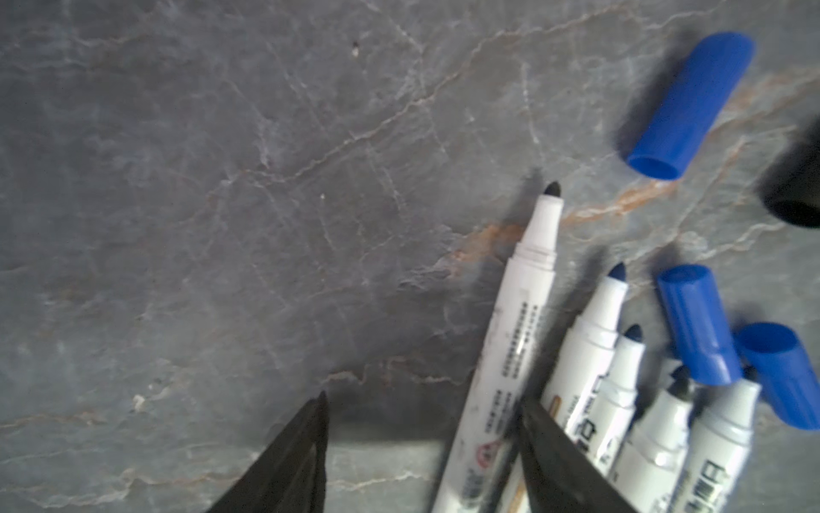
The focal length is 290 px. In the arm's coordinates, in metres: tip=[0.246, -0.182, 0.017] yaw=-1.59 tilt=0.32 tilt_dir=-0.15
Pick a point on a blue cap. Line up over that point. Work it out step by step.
Blue cap: at (718, 59)
Spot straight below the gripper: (412, 404)
Error right in the picture ≈ 0.079 m
Error up in the picture ≈ 0.100 m
Picture right, in the arm's axes = (cos(yaw), sin(yaw)) = (cos(-1.59), sin(-1.59)) = (-0.019, -1.000)
Picture up, in the arm's axes = (-sin(yaw), cos(yaw)) = (1.000, -0.019)
Move = error right × picture right + error up × picture up = 0.079 × (-0.019, -1.000) + 0.100 × (1.000, -0.019) = (0.098, -0.081) m
New position = tip + move = (0.246, -0.182) + (0.098, -0.081) = (0.344, -0.263) m
Length of the move = √(0.098² + (-0.081)²) = 0.127 m
Lined up already (within 0.02 m)? 0.127 ≥ 0.02, so no
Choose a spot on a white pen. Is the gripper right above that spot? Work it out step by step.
White pen: at (516, 321)
Spot straight below the gripper: (412, 404)
Error right in the picture ≈ 0.030 m
Error up in the picture ≈ 0.032 m
Picture right, in the arm's axes = (cos(yaw), sin(yaw)) = (cos(-1.59), sin(-1.59)) = (-0.019, -1.000)
Picture up, in the arm's axes = (-sin(yaw), cos(yaw)) = (1.000, -0.019)
Move = error right × picture right + error up × picture up = 0.030 × (-0.019, -1.000) + 0.032 × (1.000, -0.019) = (0.031, -0.031) m
New position = tip + move = (0.246, -0.182) + (0.031, -0.031) = (0.277, -0.213) m
Length of the move = √(0.031² + (-0.031)²) = 0.044 m
Lined up (within 0.02 m)? 0.044 ≥ 0.02, so no
